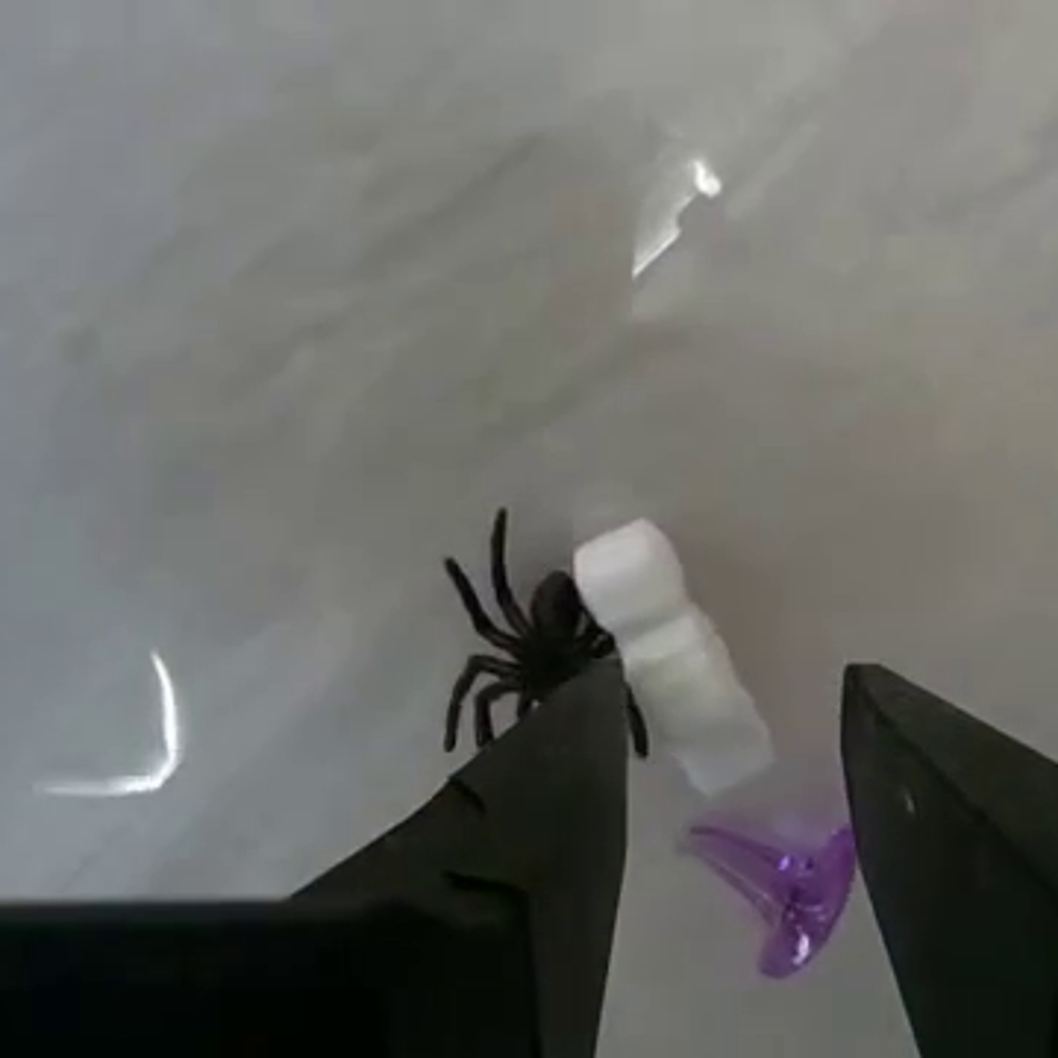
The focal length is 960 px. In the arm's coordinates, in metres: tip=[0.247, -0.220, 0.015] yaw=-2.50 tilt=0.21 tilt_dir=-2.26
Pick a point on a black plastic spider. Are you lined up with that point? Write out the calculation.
Black plastic spider: pixel (556, 642)
Going straight down, the gripper lands at: (720, 674)
Gap right in the picture ≈ -0.019 m
Gap up in the picture ≈ 0.002 m
Picture right, in the arm's axes = (cos(yaw), sin(yaw)) = (cos(-2.50), sin(-2.50)) = (-0.801, -0.598)
Picture up, in the arm's axes = (-sin(yaw), cos(yaw)) = (0.598, -0.801)
Move = gap right × picture right + gap up × picture up = -0.019 × (-0.801, -0.598) + 0.002 × (0.598, -0.801) = (0.016, 0.010) m
Target = tip + move = (0.247, -0.220) + (0.016, 0.010) = (0.263, -0.210) m
Distance to move = √(0.016² + 0.010²) = 0.019 m
Lined up (within 0.02 m)? 0.019 < 0.02, so yes
